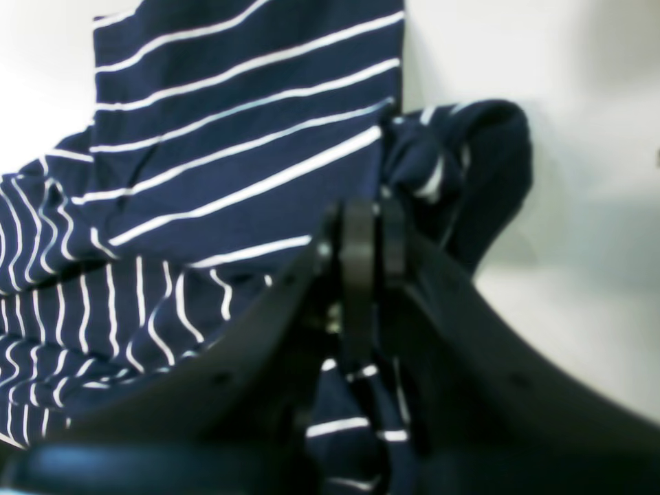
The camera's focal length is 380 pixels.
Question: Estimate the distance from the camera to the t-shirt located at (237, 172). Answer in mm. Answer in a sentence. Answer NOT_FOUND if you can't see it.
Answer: The t-shirt located at (237, 172) appears at a camera distance of 193 millimeters.

